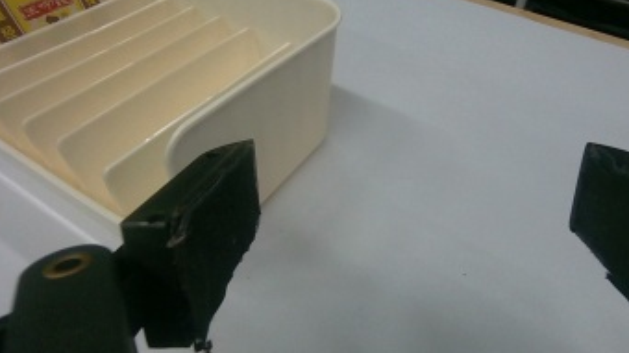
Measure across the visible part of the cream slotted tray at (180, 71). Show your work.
Real span ≈ 18.0 cm
Edges: (10, 42), (320, 140)
Span in pixels = √((320 − 10)² + (140 − 42)²) = 325 px
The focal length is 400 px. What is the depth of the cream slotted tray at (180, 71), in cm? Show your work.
Distance from the camera = focal length × real span ÷ span in pixels = 400 × 18.0 ÷ 325 = 22.2 cm
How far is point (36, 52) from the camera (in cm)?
23.0
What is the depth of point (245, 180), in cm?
8.5
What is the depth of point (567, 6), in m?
1.82
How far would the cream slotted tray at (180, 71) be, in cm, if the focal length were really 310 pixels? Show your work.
Distance from the camera = focal length × real span ÷ span in pixels = 310 × 18.0 ÷ 325 = 17.2 cm
